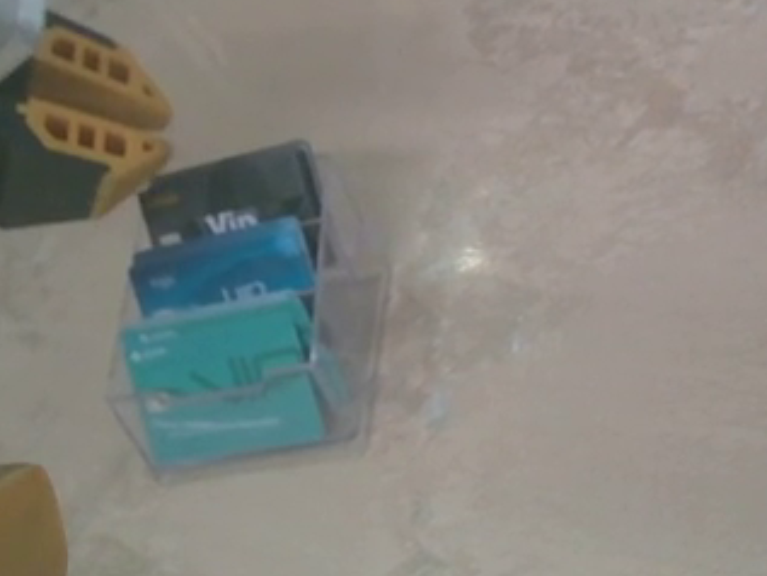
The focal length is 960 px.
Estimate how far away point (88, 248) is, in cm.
55.7
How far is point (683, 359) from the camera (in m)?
0.38
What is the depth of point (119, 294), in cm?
52.1
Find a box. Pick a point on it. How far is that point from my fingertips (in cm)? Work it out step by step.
Where the fingertips would meet: pixel (533, 512), depth ~ 9.4 cm
Box: pixel (260, 373), depth ~ 40.0 cm
Forward = object depth - fingertip depth = 40.0 - 9.4 = 30.6 cm
Right of the fingertips ~ -11.3 cm
Down from the fingertips ~ 5.3 cm
Distance = sqrt(forward**2 + right**2 + down**2) = sqrt(30.6**2 + (-11.3)**2 + 5.3**2) = 33.0 cm
